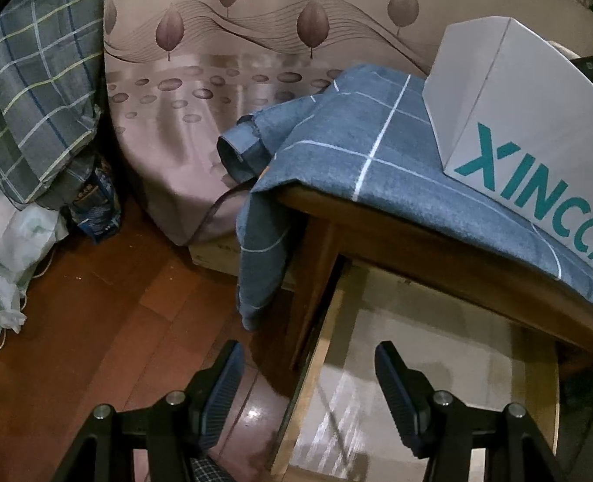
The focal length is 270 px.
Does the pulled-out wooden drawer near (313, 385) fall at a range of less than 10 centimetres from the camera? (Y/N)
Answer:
N.
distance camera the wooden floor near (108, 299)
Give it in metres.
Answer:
0.567 metres.
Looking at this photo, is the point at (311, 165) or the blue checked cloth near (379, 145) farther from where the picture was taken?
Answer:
The blue checked cloth near (379, 145).
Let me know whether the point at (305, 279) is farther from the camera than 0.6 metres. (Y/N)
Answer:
N.
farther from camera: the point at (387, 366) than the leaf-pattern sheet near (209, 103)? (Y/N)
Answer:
N.
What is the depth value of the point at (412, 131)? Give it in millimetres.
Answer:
191 millimetres.
